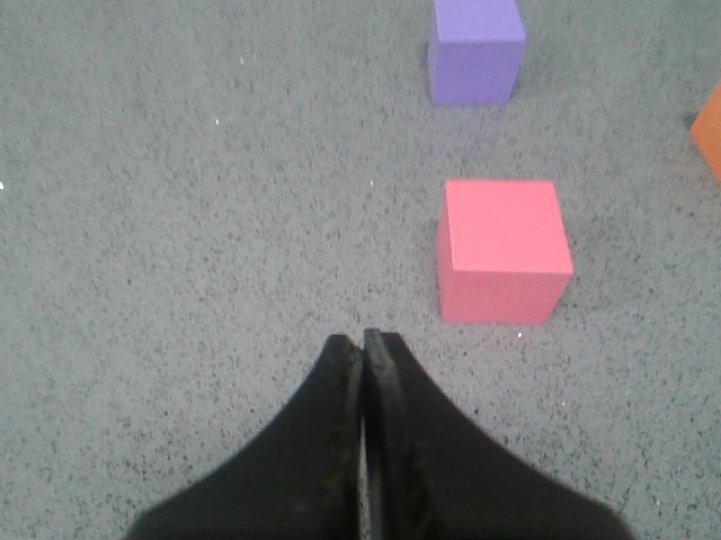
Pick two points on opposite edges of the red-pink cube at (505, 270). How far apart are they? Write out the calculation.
Physical span ≈ 8.2 cm
Opposite edges: (505, 181), (505, 323)
Apparent span = 323 - 181 = 142 px
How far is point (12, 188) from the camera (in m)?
0.40
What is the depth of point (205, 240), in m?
0.37
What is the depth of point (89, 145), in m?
0.42
